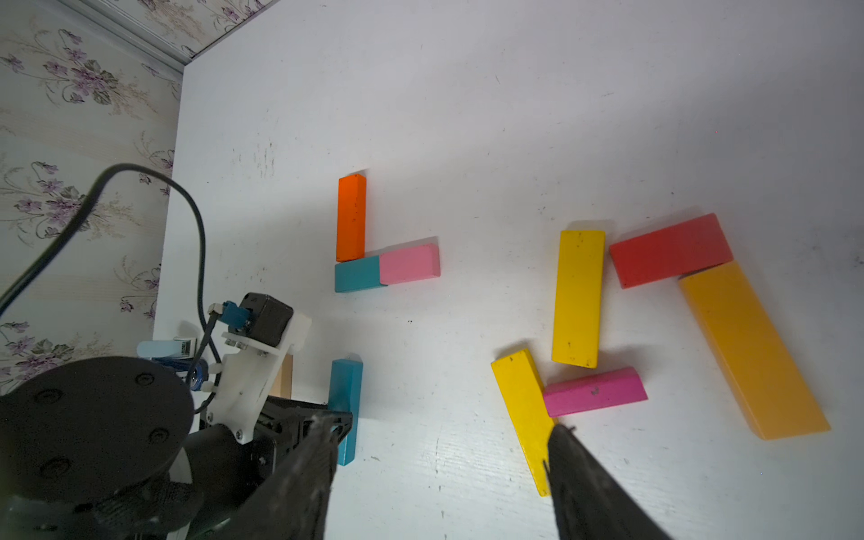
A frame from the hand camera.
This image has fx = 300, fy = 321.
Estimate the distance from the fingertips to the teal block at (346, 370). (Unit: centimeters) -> 22.8
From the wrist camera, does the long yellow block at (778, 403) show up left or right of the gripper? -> right
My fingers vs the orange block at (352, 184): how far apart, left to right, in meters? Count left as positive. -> +0.094
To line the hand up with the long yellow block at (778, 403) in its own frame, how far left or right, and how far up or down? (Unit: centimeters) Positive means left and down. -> -18.4, +4.8
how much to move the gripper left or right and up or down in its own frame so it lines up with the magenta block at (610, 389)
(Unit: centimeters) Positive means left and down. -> -10.6, +6.0
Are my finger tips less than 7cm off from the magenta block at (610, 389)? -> no
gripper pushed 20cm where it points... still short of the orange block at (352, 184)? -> yes
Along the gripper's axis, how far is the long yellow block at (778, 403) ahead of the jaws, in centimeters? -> 5.7
